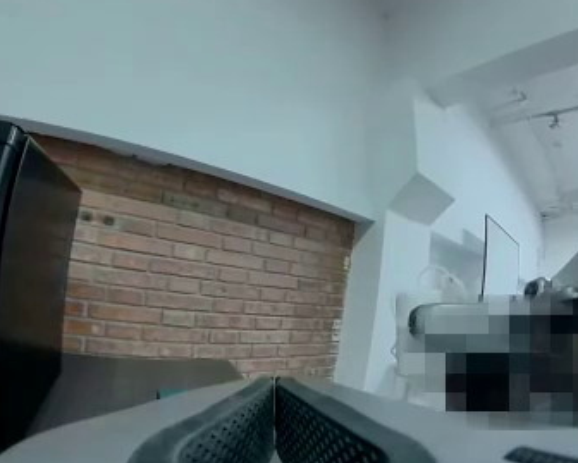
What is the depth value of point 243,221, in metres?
Roughly 0.991m from the viewpoint.
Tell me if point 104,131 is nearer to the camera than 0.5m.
no
